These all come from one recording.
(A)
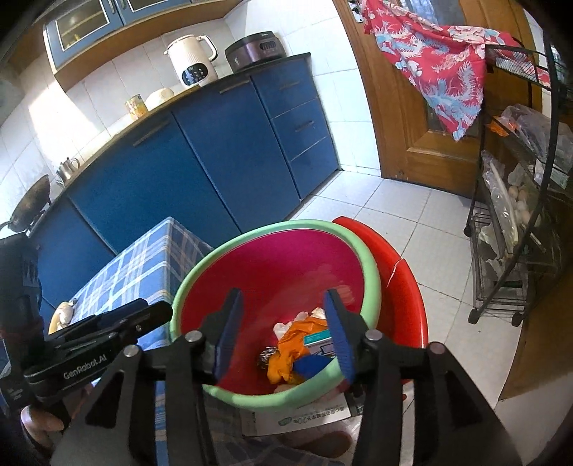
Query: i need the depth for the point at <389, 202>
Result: About 1018 millimeters.
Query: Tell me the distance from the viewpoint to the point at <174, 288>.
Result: About 295 millimeters.
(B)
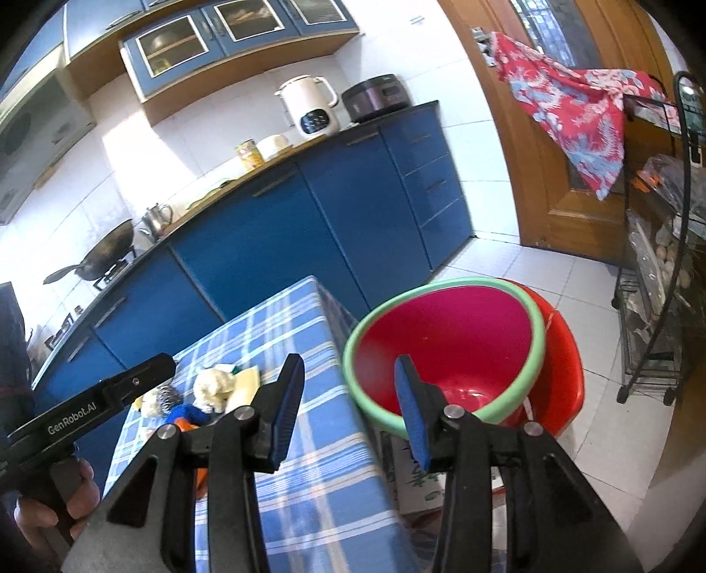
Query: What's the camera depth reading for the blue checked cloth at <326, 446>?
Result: About 234 millimeters.
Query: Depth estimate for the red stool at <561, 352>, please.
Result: About 264 millimeters.
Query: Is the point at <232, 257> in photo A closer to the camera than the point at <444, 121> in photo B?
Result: Yes.
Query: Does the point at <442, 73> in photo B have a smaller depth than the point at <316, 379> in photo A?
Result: No.
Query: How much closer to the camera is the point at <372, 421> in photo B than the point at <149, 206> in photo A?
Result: 415 millimeters.
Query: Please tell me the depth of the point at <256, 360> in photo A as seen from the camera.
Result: About 370 millimeters.
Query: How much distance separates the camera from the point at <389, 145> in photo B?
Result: About 961 millimeters.
